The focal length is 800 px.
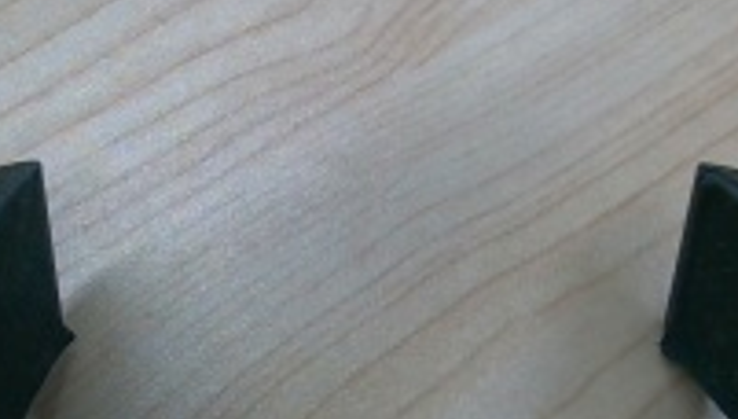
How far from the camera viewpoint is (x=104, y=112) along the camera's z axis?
12.1cm

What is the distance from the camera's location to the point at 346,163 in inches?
4.71

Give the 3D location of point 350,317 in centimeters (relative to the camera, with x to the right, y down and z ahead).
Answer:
(-0.3, 1.5, 11.0)

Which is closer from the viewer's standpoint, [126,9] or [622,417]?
[622,417]

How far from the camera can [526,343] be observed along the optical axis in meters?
0.111

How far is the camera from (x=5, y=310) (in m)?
0.080

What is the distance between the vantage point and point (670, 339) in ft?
0.364

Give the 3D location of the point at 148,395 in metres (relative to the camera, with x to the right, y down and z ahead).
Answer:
(-0.030, 0.025, 0.104)

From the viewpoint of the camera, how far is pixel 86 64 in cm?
12.4

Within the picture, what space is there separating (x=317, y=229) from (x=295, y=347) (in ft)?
0.058

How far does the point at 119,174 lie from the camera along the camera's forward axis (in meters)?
0.117

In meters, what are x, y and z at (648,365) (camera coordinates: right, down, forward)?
(0.038, 0.021, 0.111)

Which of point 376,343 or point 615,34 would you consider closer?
point 376,343

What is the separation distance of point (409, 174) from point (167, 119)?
38 millimetres

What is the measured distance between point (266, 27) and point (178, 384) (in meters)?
0.058

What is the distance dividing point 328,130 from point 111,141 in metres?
0.033

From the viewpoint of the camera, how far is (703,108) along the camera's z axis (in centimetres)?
12.8

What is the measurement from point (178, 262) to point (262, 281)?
0.012 m

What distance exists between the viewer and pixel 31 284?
86mm

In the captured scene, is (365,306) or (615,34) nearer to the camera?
(365,306)
